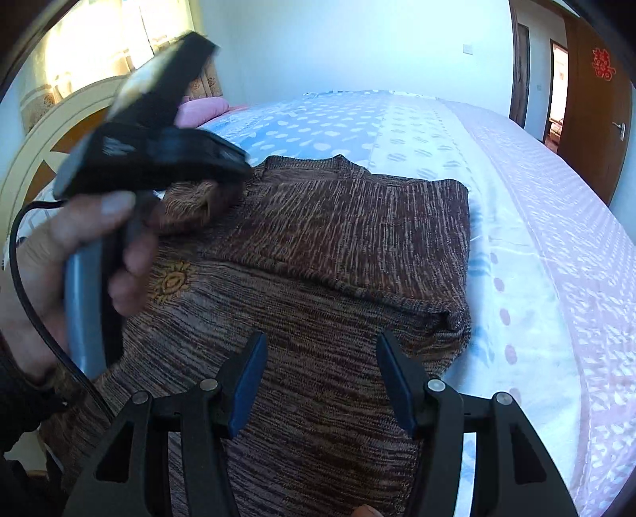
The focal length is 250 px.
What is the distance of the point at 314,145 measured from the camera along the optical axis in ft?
1.303

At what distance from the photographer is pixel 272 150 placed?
42.8 cm

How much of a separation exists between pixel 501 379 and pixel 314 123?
0.628 metres

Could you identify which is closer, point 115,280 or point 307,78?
point 115,280

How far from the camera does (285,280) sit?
187 millimetres

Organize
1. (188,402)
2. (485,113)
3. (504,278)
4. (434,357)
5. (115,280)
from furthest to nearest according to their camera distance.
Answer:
1. (485,113)
2. (504,278)
3. (434,357)
4. (115,280)
5. (188,402)

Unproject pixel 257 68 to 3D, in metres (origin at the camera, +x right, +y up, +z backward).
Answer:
(-0.593, 1.925, -1.638)

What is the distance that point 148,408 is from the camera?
5.5 cm

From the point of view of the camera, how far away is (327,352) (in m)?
0.144

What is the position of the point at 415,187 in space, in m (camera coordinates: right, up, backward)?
(0.106, 0.097, -0.249)

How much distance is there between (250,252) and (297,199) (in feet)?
0.302

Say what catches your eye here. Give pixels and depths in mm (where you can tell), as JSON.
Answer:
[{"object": "sleeve cuff", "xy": [191, 203], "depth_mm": 301}, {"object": "headboard", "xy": [44, 159]}]

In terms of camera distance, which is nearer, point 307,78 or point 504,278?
point 504,278

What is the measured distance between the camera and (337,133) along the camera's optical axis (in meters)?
0.441

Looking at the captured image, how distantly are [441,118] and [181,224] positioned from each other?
0.691 meters

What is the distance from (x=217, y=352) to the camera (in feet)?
0.490

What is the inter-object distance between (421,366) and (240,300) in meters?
0.138

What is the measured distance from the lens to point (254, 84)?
1765 mm
